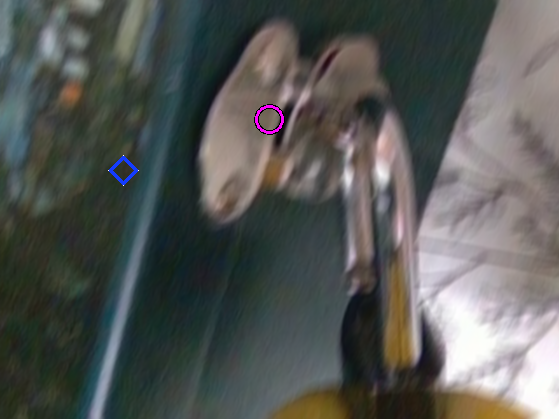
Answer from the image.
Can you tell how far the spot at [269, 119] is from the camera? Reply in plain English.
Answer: Along the camera's viewing axis, the spot at [269, 119] is 2.8 inches out.
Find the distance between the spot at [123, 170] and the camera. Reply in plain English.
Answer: From where the picture was taken, the spot at [123, 170] is about 2.8 inches away.
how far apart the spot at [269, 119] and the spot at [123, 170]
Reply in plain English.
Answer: The vector from the spot at [269, 119] to the spot at [123, 170] has a length of 0.6 inches.
